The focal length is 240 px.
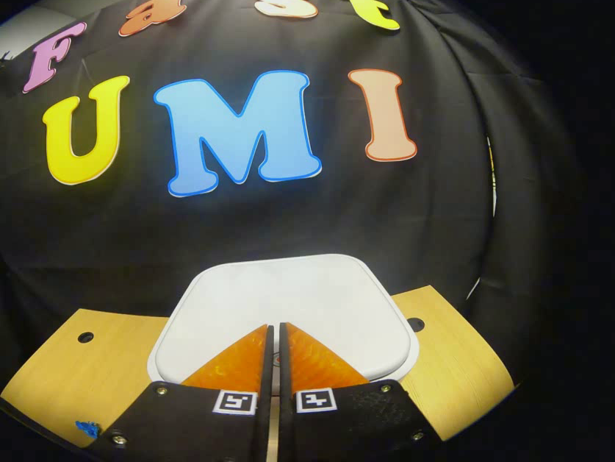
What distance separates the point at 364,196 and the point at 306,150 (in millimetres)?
193

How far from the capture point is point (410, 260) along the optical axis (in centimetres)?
66.6

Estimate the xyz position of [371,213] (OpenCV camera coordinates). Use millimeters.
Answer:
(167, -50, 591)

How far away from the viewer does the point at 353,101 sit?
1.616 ft

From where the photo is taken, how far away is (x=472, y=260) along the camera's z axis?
2.336 ft

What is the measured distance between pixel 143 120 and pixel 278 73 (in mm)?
342

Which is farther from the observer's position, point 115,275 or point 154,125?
point 115,275

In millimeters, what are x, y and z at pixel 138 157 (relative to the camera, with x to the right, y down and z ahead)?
(-378, -192, 403)

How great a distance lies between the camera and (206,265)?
0.521 m

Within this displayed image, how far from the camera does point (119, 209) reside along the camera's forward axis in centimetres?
42.3

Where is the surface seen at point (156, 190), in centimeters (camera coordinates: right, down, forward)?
(-33.5, -10.4, 43.9)

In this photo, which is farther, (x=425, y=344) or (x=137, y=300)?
(x=137, y=300)

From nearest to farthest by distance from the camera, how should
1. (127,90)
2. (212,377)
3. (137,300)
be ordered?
(212,377)
(127,90)
(137,300)

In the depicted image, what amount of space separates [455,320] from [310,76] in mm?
794

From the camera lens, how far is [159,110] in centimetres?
38.4

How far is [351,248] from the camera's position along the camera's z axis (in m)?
0.607

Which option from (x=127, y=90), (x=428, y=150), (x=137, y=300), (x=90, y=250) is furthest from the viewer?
(x=428, y=150)

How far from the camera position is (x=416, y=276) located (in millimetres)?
692

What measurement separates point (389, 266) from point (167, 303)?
63.9 centimetres

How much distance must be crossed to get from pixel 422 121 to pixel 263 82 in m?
0.448

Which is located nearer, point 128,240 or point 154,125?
point 154,125

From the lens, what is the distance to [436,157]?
1.922ft

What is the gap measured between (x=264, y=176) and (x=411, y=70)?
0.592 metres
